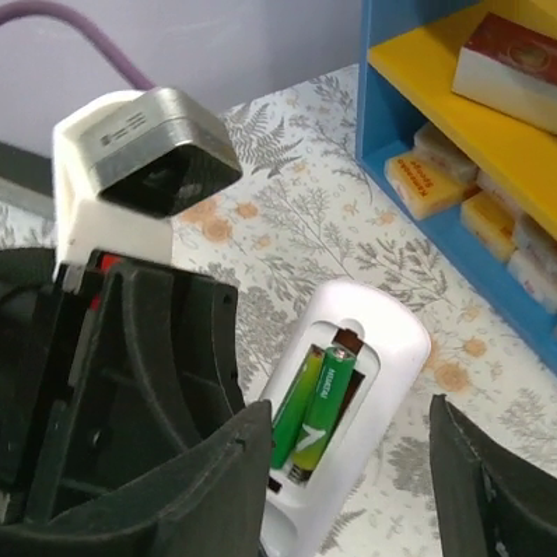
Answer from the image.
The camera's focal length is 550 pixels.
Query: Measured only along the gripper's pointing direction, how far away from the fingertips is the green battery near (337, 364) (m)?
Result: The green battery near (337, 364) is 0.03 m ahead.
